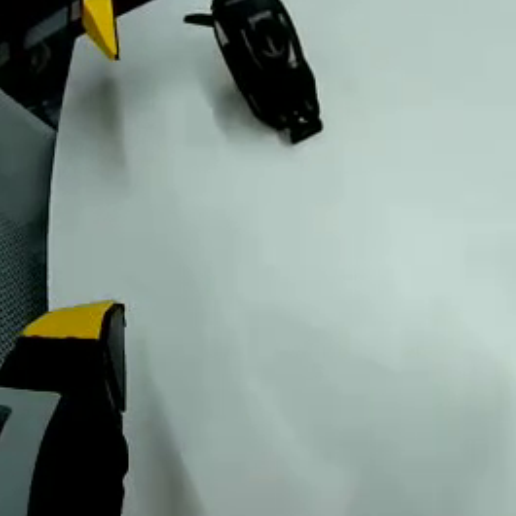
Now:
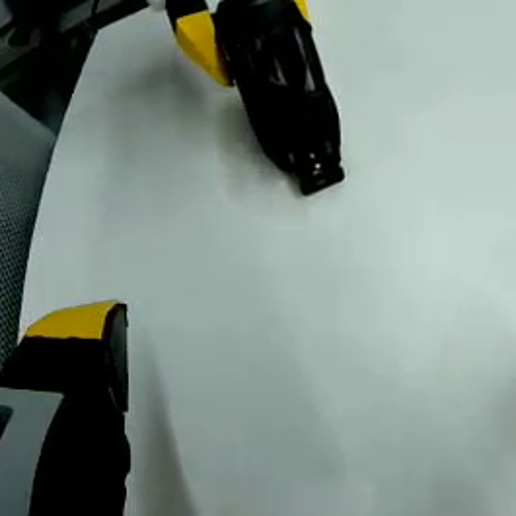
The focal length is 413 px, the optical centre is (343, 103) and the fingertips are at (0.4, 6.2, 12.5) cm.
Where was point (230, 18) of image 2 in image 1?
[227, 8]
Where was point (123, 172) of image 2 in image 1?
[123, 165]
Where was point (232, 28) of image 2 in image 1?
[230, 17]
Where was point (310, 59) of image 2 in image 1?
[292, 38]
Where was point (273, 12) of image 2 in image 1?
[261, 2]
